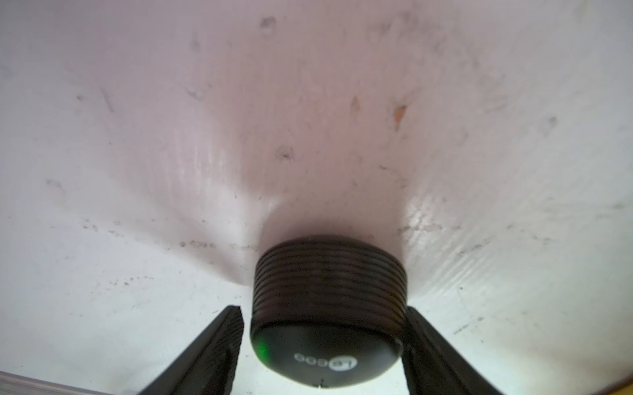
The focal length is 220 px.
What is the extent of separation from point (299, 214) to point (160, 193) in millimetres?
51

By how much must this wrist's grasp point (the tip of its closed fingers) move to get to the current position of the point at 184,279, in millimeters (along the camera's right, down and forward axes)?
(-64, -12, 11)

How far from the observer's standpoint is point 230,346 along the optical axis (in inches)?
3.37

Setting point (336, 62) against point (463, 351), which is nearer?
point (336, 62)

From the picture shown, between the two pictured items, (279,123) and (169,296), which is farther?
(169,296)

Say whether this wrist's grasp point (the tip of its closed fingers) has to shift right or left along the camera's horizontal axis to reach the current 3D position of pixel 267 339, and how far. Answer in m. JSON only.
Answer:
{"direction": "left", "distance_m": 0.017}

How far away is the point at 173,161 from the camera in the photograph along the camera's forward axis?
7.3 centimetres

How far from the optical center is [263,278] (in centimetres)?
8.2

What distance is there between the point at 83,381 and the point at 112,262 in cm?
19.7

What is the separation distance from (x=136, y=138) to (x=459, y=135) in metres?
0.10

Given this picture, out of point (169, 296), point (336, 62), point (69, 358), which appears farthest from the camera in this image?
point (69, 358)

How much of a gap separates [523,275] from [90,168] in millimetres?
165

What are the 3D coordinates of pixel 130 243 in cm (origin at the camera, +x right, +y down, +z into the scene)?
(-8.1, 2.0, 9.6)

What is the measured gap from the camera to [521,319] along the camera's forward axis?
10.3 cm

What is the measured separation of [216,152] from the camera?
7.0cm

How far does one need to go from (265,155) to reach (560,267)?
11.6 cm

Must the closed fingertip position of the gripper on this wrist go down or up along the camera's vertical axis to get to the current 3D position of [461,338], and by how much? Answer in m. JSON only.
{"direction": "down", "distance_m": 0.020}

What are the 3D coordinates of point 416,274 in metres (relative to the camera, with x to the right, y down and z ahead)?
(0.042, 0.032, 0.093)

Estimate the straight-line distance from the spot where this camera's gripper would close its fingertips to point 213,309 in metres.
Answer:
0.06

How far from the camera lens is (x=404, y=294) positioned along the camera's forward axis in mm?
85

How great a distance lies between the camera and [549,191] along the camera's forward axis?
2.68 inches

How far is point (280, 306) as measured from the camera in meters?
0.07

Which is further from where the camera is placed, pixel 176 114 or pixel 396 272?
pixel 396 272

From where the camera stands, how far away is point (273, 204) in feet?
0.26

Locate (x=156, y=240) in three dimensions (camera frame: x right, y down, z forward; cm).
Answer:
(-6.7, 1.8, 9.3)

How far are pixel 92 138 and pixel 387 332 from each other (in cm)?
11.0

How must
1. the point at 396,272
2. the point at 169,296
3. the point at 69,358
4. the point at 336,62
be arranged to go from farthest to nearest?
the point at 69,358, the point at 169,296, the point at 396,272, the point at 336,62
